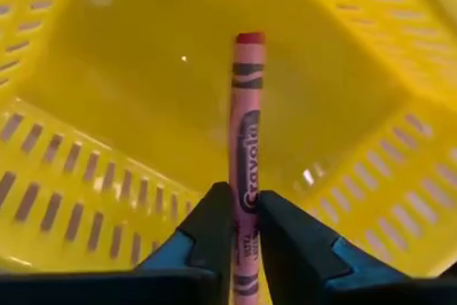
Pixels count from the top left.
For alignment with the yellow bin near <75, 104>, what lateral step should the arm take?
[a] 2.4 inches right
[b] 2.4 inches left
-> b
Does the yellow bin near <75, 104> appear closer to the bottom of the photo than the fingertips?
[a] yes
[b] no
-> b
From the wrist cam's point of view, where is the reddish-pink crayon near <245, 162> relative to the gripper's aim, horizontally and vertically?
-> 0.1 inches left, 0.6 inches up.
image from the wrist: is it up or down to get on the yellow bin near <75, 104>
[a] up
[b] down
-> a
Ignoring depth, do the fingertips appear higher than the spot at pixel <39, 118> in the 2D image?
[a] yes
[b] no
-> b
